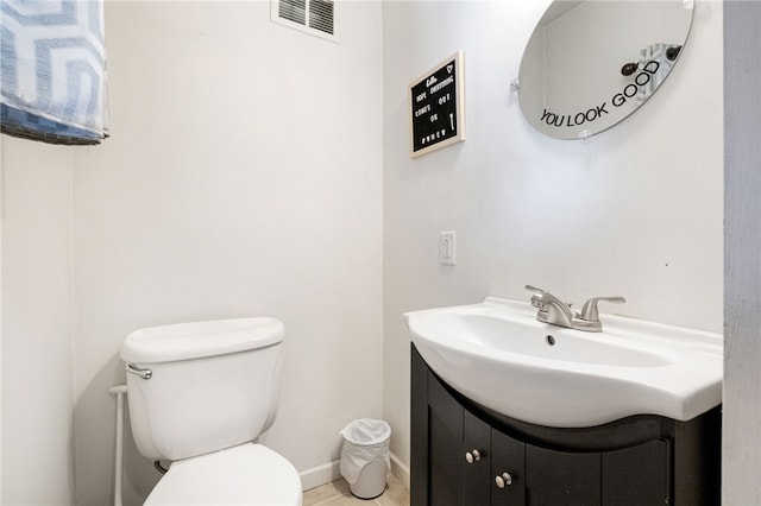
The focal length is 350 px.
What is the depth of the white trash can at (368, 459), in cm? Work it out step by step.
Endpoints: (366, 418), (363, 499)
True span ≈ 32.8 cm
Apparent span = √((366 − 363)² + (499 − 418)²) = 81 px
Distance = focal length × true span / apparent span = 350 × 32.8 / 81 = 141.7 cm
